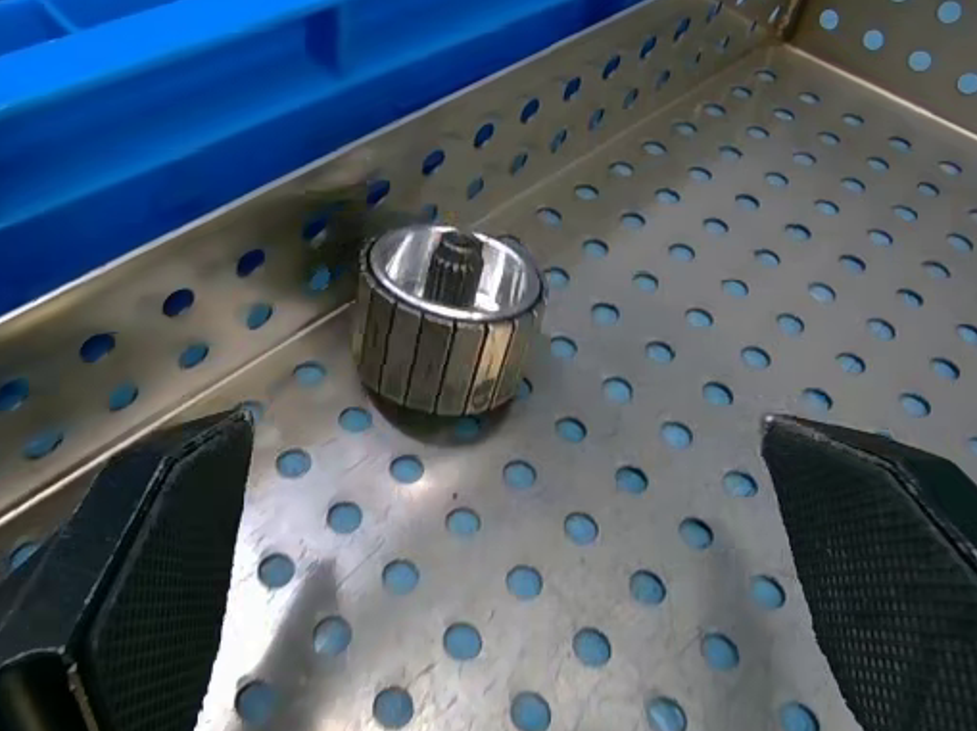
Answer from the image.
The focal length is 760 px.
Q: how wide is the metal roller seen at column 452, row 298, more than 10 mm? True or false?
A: True
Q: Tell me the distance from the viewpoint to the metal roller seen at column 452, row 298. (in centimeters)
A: 14.5 cm
